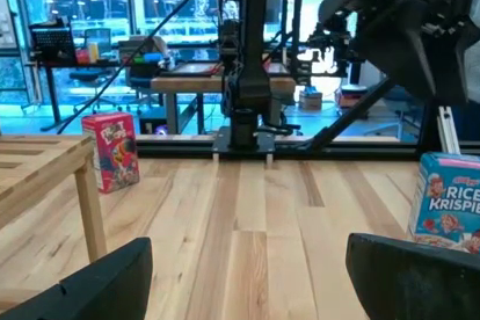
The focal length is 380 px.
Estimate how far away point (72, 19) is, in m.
4.155
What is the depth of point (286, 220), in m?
0.527
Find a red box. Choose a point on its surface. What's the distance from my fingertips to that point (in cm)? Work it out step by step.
Where the fingertips would meet: at (248, 254), depth ≈ 11.0 cm
Red box: at (110, 128), depth ≈ 60.1 cm
Forward = object depth - fingertip depth = 60.1 - 11.0 = 49.1 cm
Right of the fingertips ≈ -17.4 cm
Down from the fingertips ≈ -11.6 cm
Distance = sqrt(forward^2 + right^2 + down^2) = sqrt(49.1^2 + (-17.4)^2 + (-11.6)^2) = 53.4 cm
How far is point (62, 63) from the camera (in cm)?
403.3
